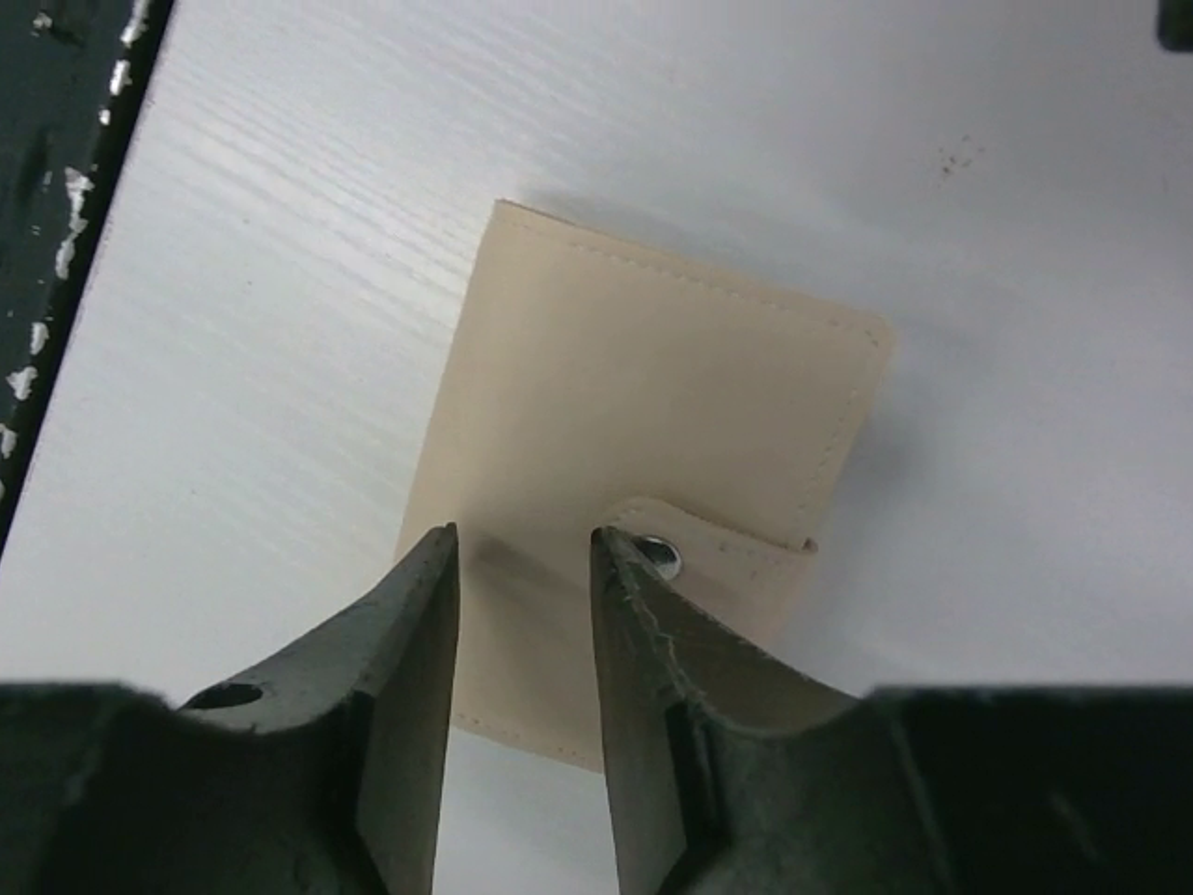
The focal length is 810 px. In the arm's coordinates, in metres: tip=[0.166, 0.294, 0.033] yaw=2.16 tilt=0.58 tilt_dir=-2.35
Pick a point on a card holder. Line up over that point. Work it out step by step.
Card holder: at (658, 392)
Spot straight below the gripper: (526, 528)
Offset right in the image ≈ 0.024 m
Offset up in the image ≈ 0.029 m
Image right, in the arm's axes = (cos(yaw), sin(yaw)) = (cos(2.16), sin(2.16)) = (-0.556, 0.831)
Image up, in the arm's axes = (-sin(yaw), cos(yaw)) = (-0.831, -0.556)
Move = offset right × image right + offset up × image up = 0.024 × (-0.556, 0.831) + 0.029 × (-0.831, -0.556) = (-0.037, 0.004) m
New position = tip + move = (0.166, 0.294) + (-0.037, 0.004) = (0.129, 0.298) m
Distance to move = √((-0.037)² + 0.004²) = 0.037 m
Lined up before the move (within 0.02 m)? 0.037 ≥ 0.02, so no
